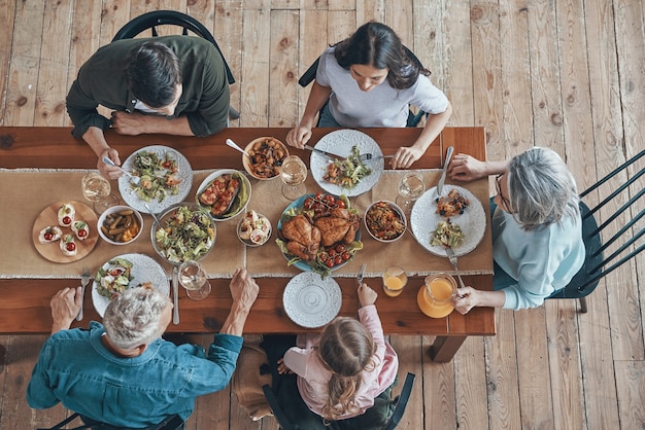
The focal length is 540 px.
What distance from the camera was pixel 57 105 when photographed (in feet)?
10.8

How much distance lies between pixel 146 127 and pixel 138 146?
0.28 feet

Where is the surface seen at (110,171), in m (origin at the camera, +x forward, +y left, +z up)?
(2.06, 0.81, 0.17)

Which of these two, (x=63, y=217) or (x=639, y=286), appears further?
(x=639, y=286)

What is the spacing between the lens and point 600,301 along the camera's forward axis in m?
2.98

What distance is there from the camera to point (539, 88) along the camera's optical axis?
3305 mm

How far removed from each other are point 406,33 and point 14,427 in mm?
3137

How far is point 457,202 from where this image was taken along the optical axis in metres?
2.06

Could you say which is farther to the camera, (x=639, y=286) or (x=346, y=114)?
(x=639, y=286)

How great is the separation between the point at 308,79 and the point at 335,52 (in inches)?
14.1

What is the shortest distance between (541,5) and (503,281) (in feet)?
6.84

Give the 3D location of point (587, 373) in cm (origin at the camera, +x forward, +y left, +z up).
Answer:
(289, -141, -85)

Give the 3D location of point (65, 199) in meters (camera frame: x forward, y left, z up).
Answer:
(2.09, 0.99, 0.06)

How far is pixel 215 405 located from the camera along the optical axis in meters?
2.86

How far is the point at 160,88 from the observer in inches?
72.5

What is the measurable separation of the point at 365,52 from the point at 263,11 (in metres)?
1.70

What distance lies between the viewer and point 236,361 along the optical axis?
216 cm

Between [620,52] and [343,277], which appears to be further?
[620,52]

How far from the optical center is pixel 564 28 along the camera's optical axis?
3387 millimetres

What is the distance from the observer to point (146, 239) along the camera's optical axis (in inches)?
80.6

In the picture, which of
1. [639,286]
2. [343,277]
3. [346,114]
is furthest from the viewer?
[639,286]

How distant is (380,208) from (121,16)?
237 cm

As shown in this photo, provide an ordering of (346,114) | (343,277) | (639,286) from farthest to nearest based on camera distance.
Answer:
(639,286) > (346,114) > (343,277)
